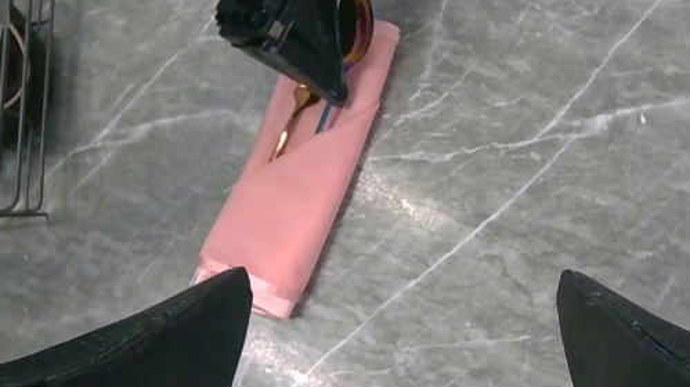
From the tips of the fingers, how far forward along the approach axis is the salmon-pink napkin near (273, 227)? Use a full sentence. The approach-axis offset between the TCP and the salmon-pink napkin is 17.5 cm.
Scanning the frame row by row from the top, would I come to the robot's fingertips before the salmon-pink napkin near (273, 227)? No.
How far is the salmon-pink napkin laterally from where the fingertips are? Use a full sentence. Relative to the jaws, the side-to-side position of the salmon-pink napkin is 10.7 cm to the left.
